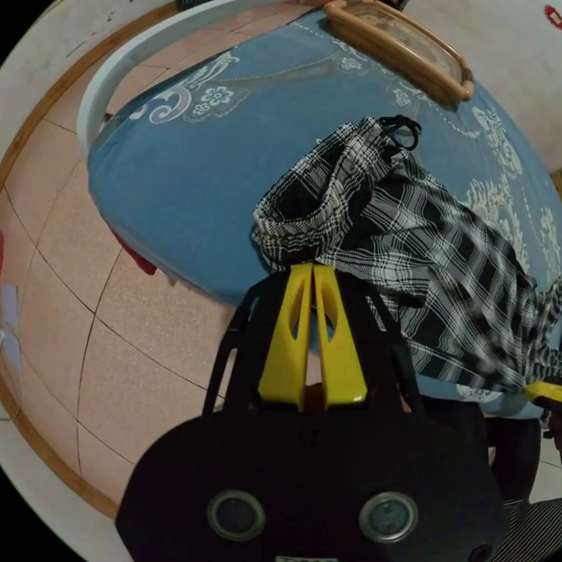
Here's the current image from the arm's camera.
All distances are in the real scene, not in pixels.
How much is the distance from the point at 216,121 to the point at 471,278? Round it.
That's roughly 18 inches.

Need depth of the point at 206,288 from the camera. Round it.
Roughly 10 inches.

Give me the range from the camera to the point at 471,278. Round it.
It's about 10 inches away.

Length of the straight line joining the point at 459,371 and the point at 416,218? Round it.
Around 10 inches, point to point.

